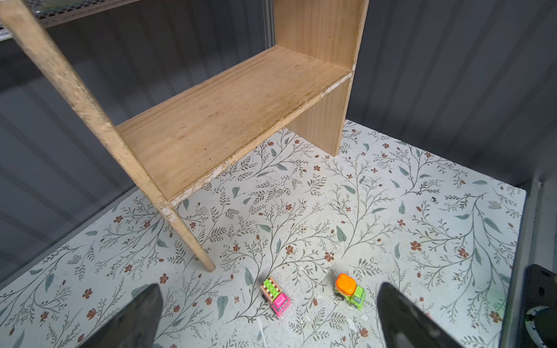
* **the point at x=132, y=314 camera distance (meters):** 0.074
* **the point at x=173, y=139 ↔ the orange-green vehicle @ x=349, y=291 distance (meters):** 0.347
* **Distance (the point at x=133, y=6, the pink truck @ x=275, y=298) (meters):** 0.563
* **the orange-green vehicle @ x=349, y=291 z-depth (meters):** 0.349
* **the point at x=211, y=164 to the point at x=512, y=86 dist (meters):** 0.569
